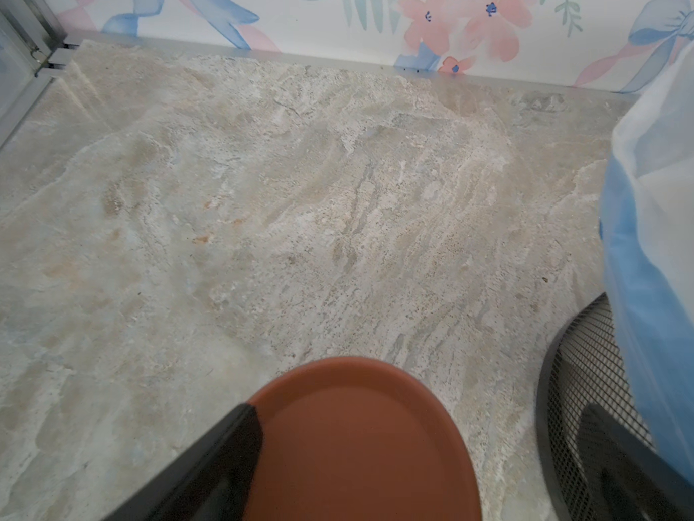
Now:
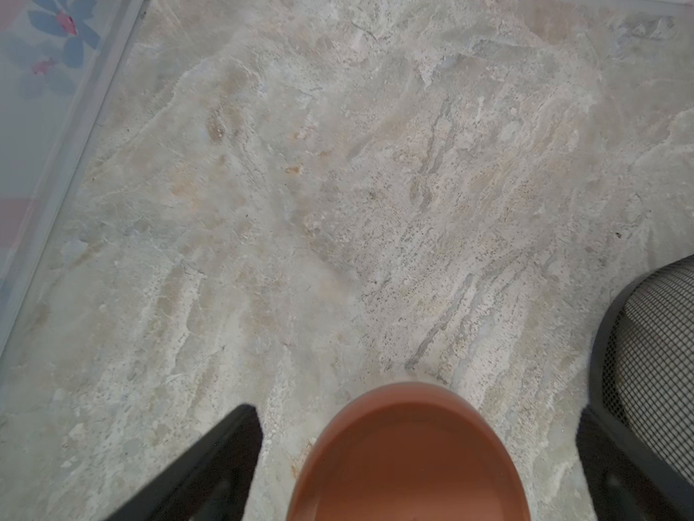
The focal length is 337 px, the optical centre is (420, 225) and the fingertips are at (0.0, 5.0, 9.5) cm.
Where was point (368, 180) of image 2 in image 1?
[287, 244]
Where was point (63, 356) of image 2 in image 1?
out of view
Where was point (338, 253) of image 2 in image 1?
[250, 326]
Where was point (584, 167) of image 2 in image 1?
[504, 219]
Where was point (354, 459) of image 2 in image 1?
out of view
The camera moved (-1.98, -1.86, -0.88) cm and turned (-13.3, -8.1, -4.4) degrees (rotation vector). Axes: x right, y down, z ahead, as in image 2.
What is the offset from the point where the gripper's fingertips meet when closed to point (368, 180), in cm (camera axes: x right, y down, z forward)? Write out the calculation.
Match in image 1: (287, 244)
Lens distortion: small
Without the rotation = (287, 244) rotated by (13.3, 8.1, 4.4) degrees = (340, 158)
Shift in x = 340 - 368 = -28 px
Pixels from centre = 340 - 420 = -80 px
Depth = (focal length * move right - pixels from centre * move ahead) / shift = (337 * (-1.98) - (-80) * (-0.88)) / (-28) = (-667.26 - 70.4) / (-28) = -737.66 / (-28) = 26.3 cm
Right of the camera: about -4.0 cm
Down from the camera: about -3.3 cm
Offset = (right, down, depth) - fingertips = (-4.0, -3.3, 26.3) - (0.0, 5.0, 9.5) = (-4.0, -8.3, 16.8) cm
Would closing now pinch that exact spot? no
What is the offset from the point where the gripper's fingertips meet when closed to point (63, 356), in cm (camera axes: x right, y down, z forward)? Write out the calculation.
Match in image 1: out of view, so can't triangulate
Depth: about 21.7 cm
Right of the camera: about -23.1 cm
Down from the camera: about 7.9 cm
Offset = (right, down, depth) - fingertips = (-23.1, 7.9, 21.7) - (0.0, 5.0, 9.5) = (-23.1, 2.9, 12.2) cm
Would closing now pinch that exact spot? no
